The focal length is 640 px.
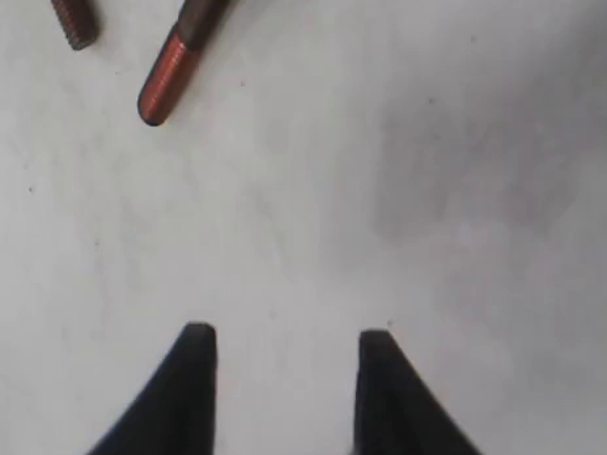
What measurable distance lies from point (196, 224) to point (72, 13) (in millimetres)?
67

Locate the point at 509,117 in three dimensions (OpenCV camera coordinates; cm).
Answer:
(4.2, -2.3, 13.5)

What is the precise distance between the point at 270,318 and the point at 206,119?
57 mm

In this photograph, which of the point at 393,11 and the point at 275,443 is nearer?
the point at 393,11

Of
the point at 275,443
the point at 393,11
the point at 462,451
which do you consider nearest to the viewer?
the point at 462,451

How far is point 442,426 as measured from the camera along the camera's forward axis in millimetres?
98

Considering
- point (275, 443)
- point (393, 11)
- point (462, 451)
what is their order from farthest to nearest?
point (275, 443) → point (393, 11) → point (462, 451)

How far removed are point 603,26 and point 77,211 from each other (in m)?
0.16

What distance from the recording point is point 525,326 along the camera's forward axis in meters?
0.15

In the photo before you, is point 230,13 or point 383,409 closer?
point 383,409

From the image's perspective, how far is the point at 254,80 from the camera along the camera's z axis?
6.43 inches

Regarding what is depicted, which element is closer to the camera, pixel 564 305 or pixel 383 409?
pixel 383 409

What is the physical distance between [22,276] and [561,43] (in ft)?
0.64

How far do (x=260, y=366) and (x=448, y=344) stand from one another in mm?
58

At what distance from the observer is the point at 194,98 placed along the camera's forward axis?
174mm

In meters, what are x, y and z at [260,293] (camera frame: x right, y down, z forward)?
(-0.012, 0.018, 0.183)

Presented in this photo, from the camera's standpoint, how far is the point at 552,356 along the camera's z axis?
0.15 metres

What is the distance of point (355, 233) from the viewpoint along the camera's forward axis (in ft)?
0.53

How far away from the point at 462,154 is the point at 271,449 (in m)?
0.11

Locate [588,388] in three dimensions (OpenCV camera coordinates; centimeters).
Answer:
(6.1, 3.4, 14.6)

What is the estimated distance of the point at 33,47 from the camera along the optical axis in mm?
200

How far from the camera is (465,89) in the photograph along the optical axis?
0.14 meters

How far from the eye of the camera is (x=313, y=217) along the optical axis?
0.548 feet
